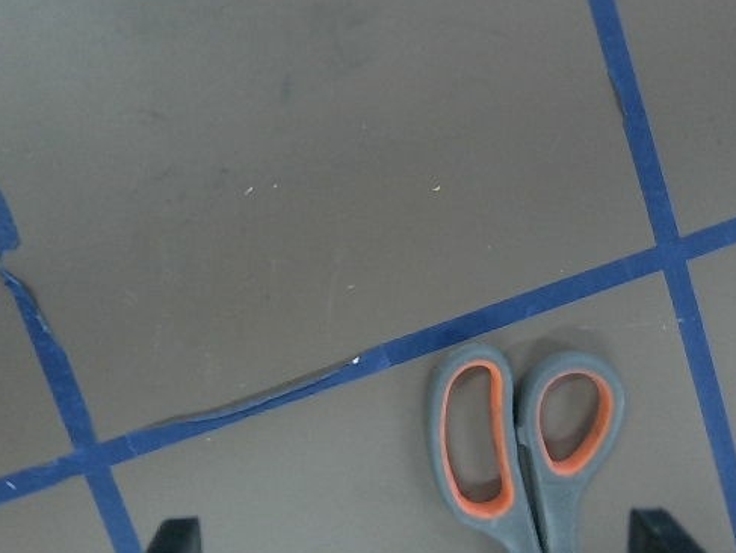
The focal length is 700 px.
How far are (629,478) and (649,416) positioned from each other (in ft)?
0.089

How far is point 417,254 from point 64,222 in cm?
13.2

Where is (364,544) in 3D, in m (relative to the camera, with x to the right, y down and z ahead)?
(-0.001, 0.108, 0.282)

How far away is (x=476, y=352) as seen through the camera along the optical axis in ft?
0.887

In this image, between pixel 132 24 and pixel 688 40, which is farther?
pixel 688 40

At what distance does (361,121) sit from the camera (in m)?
0.263

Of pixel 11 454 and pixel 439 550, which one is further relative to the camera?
pixel 439 550

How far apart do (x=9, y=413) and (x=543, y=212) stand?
217 millimetres

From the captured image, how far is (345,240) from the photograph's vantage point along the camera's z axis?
0.268 m

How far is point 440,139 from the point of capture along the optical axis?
0.267 meters

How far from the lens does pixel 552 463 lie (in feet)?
0.910

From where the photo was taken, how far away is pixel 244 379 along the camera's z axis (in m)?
0.269

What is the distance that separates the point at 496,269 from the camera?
0.275 m

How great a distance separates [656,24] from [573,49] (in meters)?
0.034

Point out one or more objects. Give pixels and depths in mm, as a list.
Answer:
- scissors (529,469): 279 mm

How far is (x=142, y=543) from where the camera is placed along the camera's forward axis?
27.2 centimetres

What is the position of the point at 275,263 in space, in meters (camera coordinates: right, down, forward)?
(-0.035, -0.005, 0.266)
